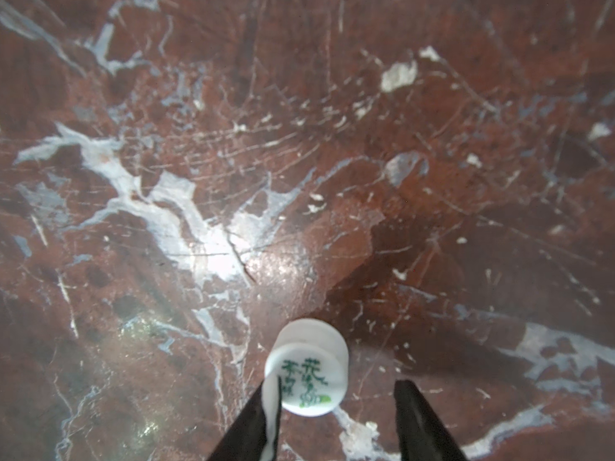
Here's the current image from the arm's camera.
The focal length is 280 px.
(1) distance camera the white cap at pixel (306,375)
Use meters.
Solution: Around 0.095 m.
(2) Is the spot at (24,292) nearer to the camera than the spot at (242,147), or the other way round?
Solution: The spot at (242,147), by the look of it.
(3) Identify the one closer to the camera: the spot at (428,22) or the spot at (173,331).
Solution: Looks like the spot at (428,22).
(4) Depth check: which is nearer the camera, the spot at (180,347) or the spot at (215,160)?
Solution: The closer one is the spot at (215,160).
